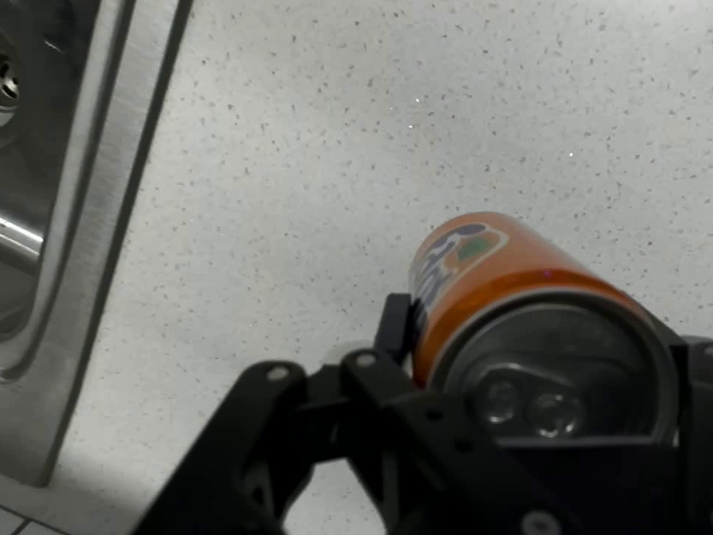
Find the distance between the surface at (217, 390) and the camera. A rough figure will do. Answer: 39 centimetres
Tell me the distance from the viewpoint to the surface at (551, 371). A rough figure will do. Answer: 13 centimetres
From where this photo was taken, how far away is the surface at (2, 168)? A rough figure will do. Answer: 51 centimetres
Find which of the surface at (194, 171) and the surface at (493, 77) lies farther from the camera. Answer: The surface at (194, 171)
